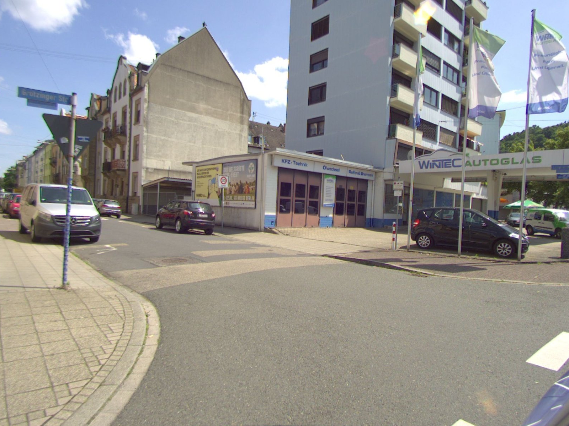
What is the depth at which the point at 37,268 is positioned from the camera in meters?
6.77

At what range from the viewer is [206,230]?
1779 centimetres

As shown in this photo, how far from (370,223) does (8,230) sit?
65.4ft

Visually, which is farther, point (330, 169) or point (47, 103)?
point (330, 169)

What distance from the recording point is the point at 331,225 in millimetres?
21955

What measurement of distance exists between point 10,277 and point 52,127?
2.55 meters

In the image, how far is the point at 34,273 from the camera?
6401 millimetres

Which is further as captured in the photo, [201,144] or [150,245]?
[201,144]

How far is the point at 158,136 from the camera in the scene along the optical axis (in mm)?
34206

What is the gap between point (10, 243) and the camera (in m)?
10.1

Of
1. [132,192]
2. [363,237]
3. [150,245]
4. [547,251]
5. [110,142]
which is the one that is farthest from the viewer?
[110,142]

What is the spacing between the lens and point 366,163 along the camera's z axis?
22.8 metres

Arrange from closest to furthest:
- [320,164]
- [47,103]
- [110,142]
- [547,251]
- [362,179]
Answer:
1. [47,103]
2. [547,251]
3. [320,164]
4. [362,179]
5. [110,142]

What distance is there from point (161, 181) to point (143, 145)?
16.4ft

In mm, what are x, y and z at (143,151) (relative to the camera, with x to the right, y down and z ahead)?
(-13384, -5675, 33375)

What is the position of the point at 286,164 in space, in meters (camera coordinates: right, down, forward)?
(0.10, -2.53, 18.92)

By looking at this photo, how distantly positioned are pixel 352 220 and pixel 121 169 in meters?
25.7

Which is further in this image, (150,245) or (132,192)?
(132,192)

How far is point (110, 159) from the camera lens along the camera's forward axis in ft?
135

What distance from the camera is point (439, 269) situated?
9.48 m

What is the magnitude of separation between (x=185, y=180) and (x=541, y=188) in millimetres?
49985

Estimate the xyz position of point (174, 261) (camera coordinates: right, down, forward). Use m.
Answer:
(-2.69, 1.15, 8.66)

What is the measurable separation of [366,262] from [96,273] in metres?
7.14
